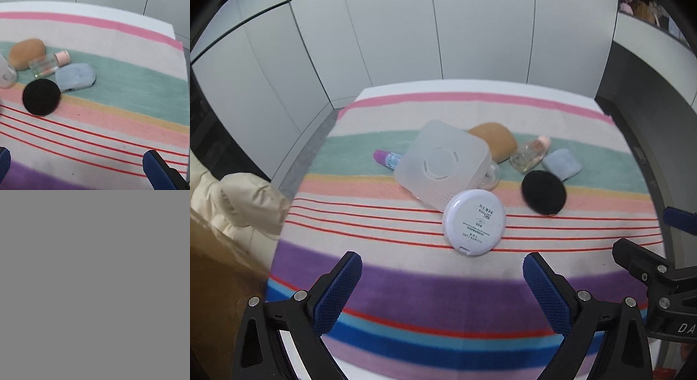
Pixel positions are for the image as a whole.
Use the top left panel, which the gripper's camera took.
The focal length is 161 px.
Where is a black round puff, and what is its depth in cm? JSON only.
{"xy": [42, 97], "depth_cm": 21.4}
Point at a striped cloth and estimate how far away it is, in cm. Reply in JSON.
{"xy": [100, 49], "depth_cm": 26.2}
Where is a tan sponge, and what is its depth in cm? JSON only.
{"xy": [27, 52], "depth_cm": 24.3}
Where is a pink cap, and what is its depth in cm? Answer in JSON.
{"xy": [62, 57], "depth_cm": 22.8}
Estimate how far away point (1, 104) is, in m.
0.220
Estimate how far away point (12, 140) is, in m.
0.194
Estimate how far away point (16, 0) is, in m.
1.099
